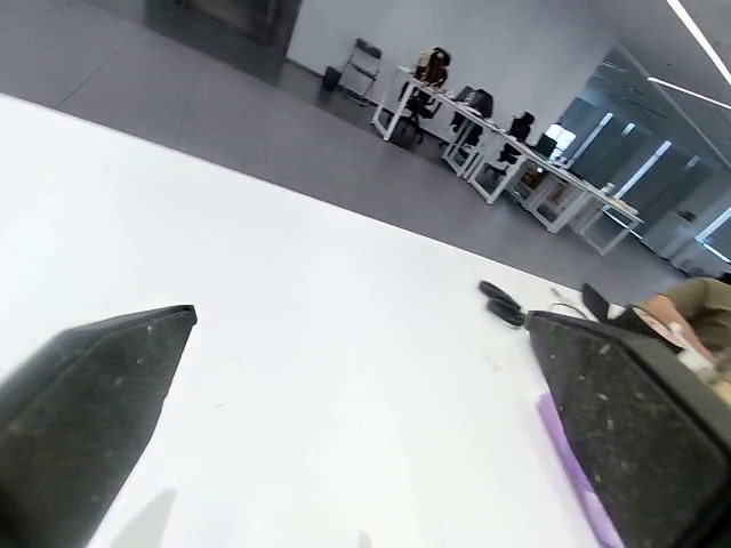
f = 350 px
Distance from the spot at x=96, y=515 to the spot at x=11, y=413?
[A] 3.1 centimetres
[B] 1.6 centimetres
[A] 3.1 centimetres
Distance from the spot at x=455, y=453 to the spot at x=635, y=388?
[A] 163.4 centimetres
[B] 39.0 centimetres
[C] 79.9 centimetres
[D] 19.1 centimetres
[D] 19.1 centimetres
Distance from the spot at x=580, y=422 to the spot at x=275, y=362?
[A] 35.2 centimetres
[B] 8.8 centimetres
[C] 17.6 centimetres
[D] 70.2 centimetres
[C] 17.6 centimetres
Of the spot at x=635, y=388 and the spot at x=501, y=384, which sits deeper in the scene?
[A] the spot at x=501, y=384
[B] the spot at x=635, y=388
[A] the spot at x=501, y=384
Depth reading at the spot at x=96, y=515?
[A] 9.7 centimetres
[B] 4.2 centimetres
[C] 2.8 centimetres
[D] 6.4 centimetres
[D] 6.4 centimetres
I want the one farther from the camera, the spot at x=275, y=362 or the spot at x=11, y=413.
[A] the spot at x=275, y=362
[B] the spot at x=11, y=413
[A] the spot at x=275, y=362
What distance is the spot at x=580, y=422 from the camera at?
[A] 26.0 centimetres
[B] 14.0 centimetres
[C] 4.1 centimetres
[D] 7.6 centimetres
[D] 7.6 centimetres
